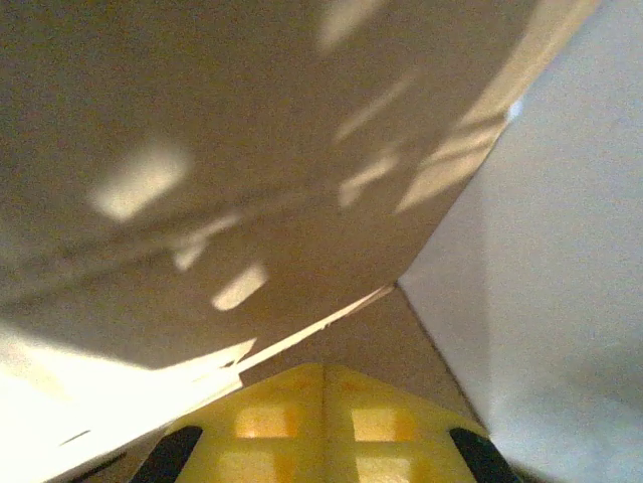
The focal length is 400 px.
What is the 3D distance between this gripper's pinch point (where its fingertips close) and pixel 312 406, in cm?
2.4

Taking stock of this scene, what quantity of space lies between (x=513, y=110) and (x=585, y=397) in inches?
2.12

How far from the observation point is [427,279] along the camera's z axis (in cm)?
10.1

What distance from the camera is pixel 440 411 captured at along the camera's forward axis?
0.068 metres

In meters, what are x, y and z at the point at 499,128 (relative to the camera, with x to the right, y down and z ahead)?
(0.031, -0.019, 0.067)

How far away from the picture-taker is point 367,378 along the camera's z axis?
8.2 centimetres

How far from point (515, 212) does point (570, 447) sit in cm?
5.1

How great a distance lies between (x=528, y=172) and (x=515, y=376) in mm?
46

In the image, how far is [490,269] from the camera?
0.265 ft

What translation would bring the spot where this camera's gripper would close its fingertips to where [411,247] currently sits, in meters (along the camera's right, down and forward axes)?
(0.021, -0.032, 0.001)

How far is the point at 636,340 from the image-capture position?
0.061 meters

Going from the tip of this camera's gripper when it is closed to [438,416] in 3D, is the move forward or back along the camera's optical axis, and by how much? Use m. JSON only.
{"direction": "back", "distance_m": 0.027}

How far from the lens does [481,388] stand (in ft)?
0.318

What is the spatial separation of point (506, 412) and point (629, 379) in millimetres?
34

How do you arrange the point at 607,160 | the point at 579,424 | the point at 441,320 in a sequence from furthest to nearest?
the point at 441,320, the point at 579,424, the point at 607,160

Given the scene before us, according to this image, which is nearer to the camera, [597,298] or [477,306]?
[597,298]

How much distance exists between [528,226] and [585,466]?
5.1 cm

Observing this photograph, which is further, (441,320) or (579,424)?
(441,320)

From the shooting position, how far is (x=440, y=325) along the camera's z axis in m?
0.103

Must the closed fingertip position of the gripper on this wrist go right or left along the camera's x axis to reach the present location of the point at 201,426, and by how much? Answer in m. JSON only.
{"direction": "left", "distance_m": 0.021}

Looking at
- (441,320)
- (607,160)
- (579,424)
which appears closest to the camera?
(607,160)

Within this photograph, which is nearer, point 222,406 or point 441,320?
point 222,406

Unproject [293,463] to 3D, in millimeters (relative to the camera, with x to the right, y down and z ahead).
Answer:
(-4, 31, 55)

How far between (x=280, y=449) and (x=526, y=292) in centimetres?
5.3

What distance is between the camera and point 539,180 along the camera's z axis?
0.214 ft

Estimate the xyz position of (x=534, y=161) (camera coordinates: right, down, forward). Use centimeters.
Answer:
(3.5, -1.3, 6.5)

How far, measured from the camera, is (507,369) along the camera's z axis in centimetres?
8.7
